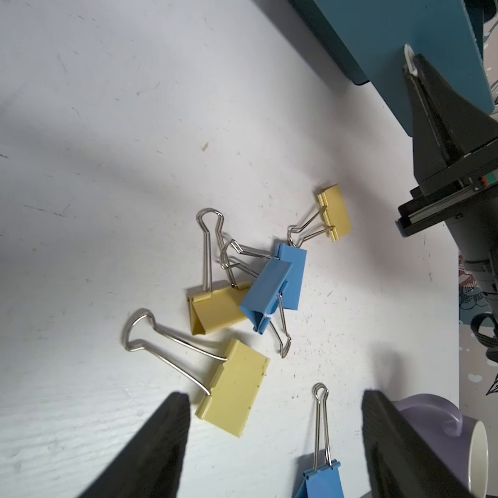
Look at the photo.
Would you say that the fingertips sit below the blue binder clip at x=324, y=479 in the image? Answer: nope
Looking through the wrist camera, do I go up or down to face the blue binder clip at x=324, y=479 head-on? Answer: down
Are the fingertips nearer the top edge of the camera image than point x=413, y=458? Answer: yep
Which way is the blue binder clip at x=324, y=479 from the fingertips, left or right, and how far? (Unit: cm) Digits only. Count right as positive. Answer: +4.4
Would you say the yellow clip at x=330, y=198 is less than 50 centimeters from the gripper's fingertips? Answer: yep
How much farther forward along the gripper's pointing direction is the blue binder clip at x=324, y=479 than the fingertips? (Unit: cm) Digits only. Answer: 7.4
